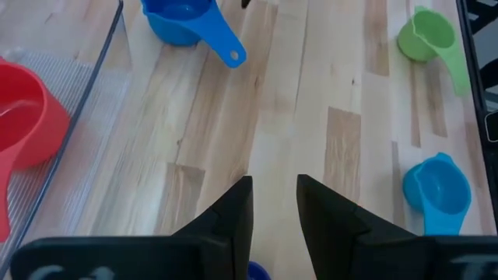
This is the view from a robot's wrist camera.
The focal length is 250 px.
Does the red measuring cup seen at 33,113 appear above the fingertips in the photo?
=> Yes.
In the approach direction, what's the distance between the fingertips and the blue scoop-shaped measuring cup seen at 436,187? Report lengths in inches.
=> Something like 6.9 in.
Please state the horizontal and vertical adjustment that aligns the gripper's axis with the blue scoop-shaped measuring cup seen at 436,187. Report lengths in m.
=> The sideways and vertical offset from the gripper's axis to the blue scoop-shaped measuring cup seen at 436,187 is 0.218 m to the right and 0.102 m down.
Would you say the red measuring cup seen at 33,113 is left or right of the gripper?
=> Pretty sure it's left.
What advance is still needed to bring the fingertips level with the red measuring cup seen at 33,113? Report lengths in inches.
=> 5.8 in from the fingertips.
